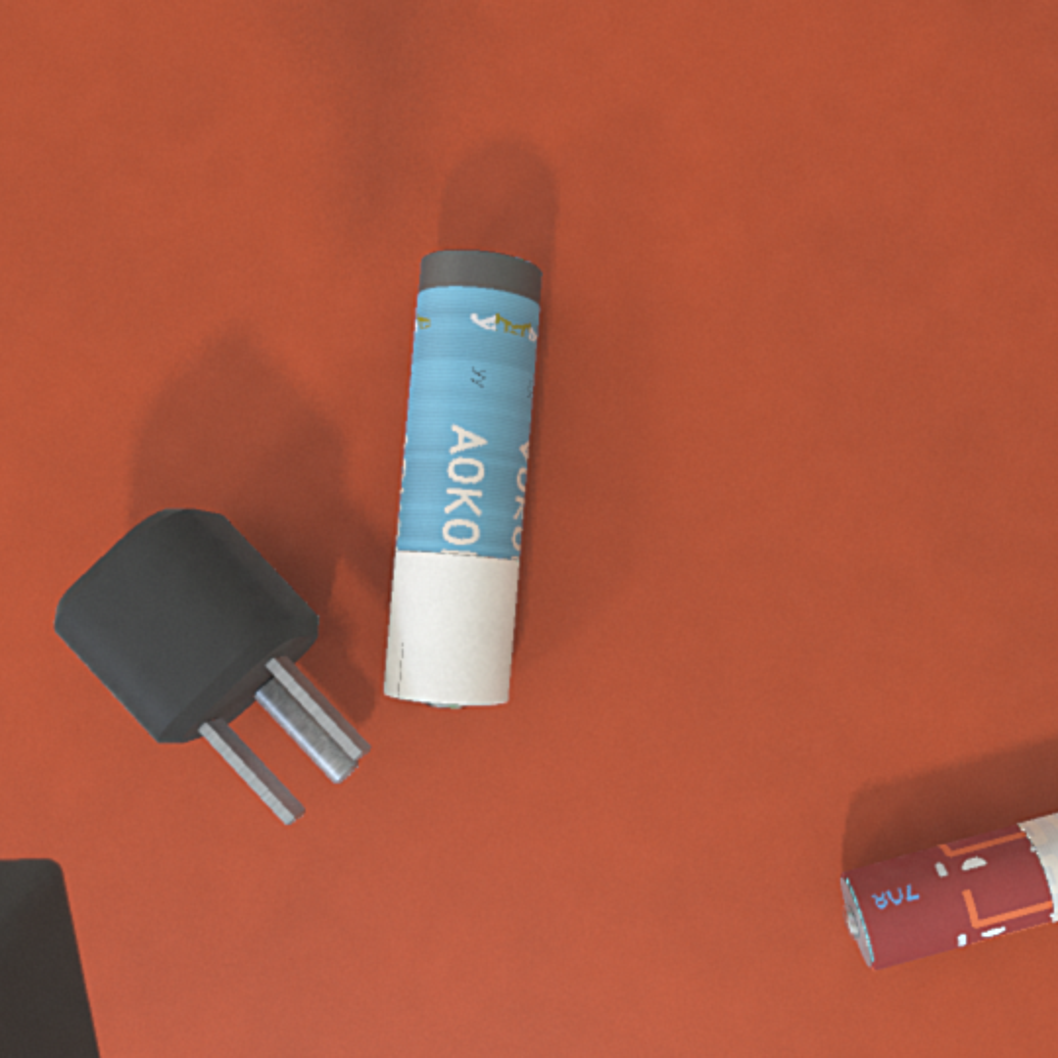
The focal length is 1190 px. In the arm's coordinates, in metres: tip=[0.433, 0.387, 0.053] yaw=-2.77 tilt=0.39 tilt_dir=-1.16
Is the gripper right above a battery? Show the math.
Battery: at (1023, 876)
Spot straight below the gripper: (679, 801)
Gap right in the picture: about 0.048 m
Gap up in the picture: about -0.010 m
Picture right, in the arm's axes = (cos(yaw), sin(yaw)) = (cos(-2.77), sin(-2.77)) = (-0.932, -0.363)
Picture up, in the arm's axes = (-sin(yaw), cos(yaw)) = (0.363, -0.932)
Move = gap right * picture right + gap up * picture up = 0.048 * (-0.932, -0.363) + (-0.010) * (0.363, -0.932) = (-0.048, -0.008) m
Target = tip + move = (0.433, 0.387) + (-0.048, -0.008) = (0.385, 0.379) m
Distance to move = sqrt((-0.048)^2 + (-0.008)^2) = 0.049 m
Lined up (within 0.02 m)? 0.049 >= 0.02, so no
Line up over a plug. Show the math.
Plug: at (206, 645)
Spot straight below the gripper: (679, 801)
Gap right in the picture: about -0.063 m
Gap up in the picture: about 0.027 m
Picture right, in the arm's axes = (cos(yaw), sin(yaw)) = (cos(-2.77), sin(-2.77)) = (-0.932, -0.363)
Picture up, in the arm's axes = (-sin(yaw), cos(yaw)) = (0.363, -0.932)
Move = gap right * picture right + gap up * picture up = -0.063 * (-0.932, -0.363) + 0.027 * (0.363, -0.932) = (0.069, -0.002) m
Target = tip + move = (0.433, 0.387) + (0.069, -0.002) = (0.502, 0.385) m
Distance to move = sqrt(0.069^2 + (-0.002)^2) = 0.069 m
Lined up already (within 0.02 m)? 0.069 >= 0.02, so no
